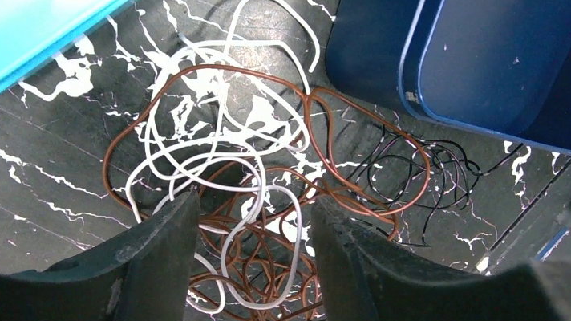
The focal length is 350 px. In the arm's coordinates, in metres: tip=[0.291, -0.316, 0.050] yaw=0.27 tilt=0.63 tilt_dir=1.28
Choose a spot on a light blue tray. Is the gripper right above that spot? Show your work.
Light blue tray: at (3, 25)
Where the gripper would land: (230, 172)
Error right in the image ≈ -0.083 m
Error up in the image ≈ 0.070 m
Image right, in the arm's axes = (cos(yaw), sin(yaw)) = (cos(0.27), sin(0.27)) = (0.964, 0.267)
Image up, in the arm's axes = (-sin(yaw), cos(yaw)) = (-0.267, 0.964)
Move = error right × image right + error up × image up = -0.083 × (0.964, 0.267) + 0.070 × (-0.267, 0.964) = (-0.099, 0.045) m
New position = tip + move = (0.291, -0.316) + (-0.099, 0.045) = (0.192, -0.271) m
Distance to move = √((-0.099)² + 0.045²) = 0.109 m
Lined up (within 0.02 m)? 0.109 ≥ 0.02, so no
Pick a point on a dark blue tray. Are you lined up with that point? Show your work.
Dark blue tray: at (500, 40)
Where the gripper would land: (230, 172)
Error right in the image ≈ 0.171 m
Error up in the image ≈ 0.064 m
Image right, in the arm's axes = (cos(yaw), sin(yaw)) = (cos(0.27), sin(0.27)) = (0.964, 0.267)
Image up, in the arm's axes = (-sin(yaw), cos(yaw)) = (-0.267, 0.964)
Move = error right × image right + error up × image up = 0.171 × (0.964, 0.267) + 0.064 × (-0.267, 0.964) = (0.148, 0.107) m
New position = tip + move = (0.291, -0.316) + (0.148, 0.107) = (0.439, -0.209) m
Distance to move = √(0.148² + 0.107²) = 0.183 m
Lined up (within 0.02 m)? 0.183 ≥ 0.02, so no
